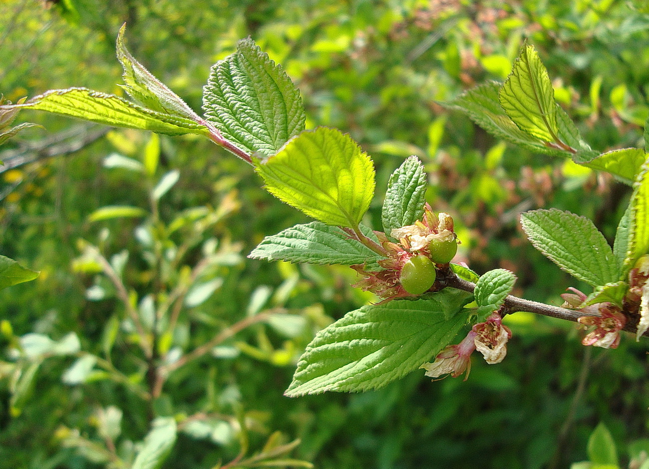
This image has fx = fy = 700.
measured depth of the red-tinged stem at <225, 142>: 156 millimetres
the small round fruit at <417, 275> depth estimate: 147 millimetres
depth at the thin twig at <125, 301>: 356 millimetres
the young green leaf at <109, 111> maximum length: 44 millimetres
